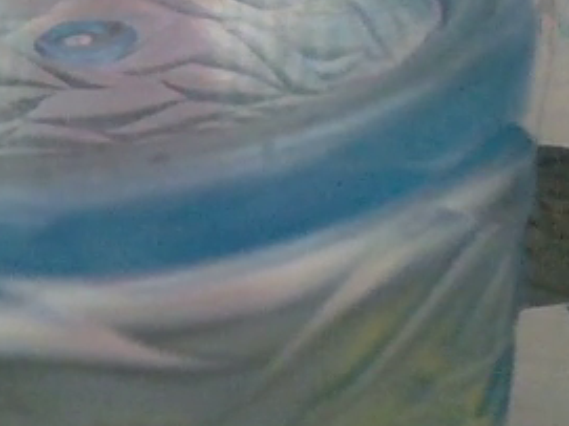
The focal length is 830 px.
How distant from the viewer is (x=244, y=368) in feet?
0.201

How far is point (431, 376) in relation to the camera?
0.071m

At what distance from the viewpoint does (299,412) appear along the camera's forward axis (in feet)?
0.210

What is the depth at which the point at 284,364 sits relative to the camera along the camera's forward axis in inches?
2.46

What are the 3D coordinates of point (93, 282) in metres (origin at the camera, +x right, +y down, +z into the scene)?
(-0.013, 0.005, 0.057)

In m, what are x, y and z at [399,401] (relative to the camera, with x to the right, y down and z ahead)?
(0.009, 0.015, 0.069)

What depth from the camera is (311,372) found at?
6.4 centimetres

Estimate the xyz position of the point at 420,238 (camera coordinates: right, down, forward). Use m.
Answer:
(0.010, 0.002, 0.068)

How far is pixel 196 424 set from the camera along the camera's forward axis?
0.200ft

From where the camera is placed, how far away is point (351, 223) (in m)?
0.064

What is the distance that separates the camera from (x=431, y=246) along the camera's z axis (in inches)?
2.70

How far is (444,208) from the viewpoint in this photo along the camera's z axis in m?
0.069
